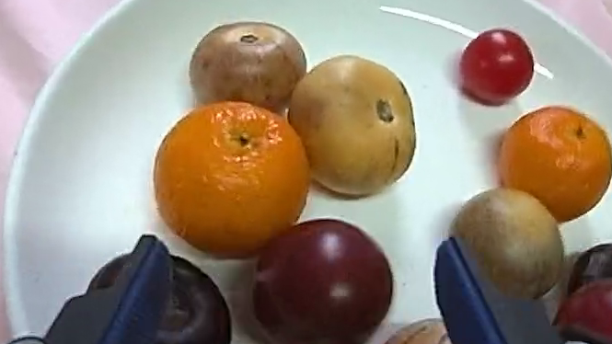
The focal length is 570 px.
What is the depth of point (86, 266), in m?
0.153
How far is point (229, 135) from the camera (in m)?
0.155
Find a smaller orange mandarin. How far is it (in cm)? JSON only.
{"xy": [557, 164], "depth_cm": 18.5}
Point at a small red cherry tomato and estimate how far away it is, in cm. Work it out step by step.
Location: (495, 64)
Edges: (496, 28), (496, 105)
Span in the image = 105 - 28 = 77 px
True span ≈ 3.2 cm
Depth = focal length · true span / span in the image = 570 · 3.2 / 77 = 23.7 cm
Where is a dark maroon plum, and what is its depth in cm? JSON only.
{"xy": [322, 288], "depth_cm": 13.6}
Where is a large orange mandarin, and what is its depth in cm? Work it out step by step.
Location: (231, 178)
Edges: (157, 150), (304, 207)
Span in the image = √((304 - 157)² + (207 - 150)²) = 158 px
True span ≈ 4.5 cm
Depth = focal length · true span / span in the image = 570 · 4.5 / 158 = 16.2 cm
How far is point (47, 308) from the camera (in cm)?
13.1
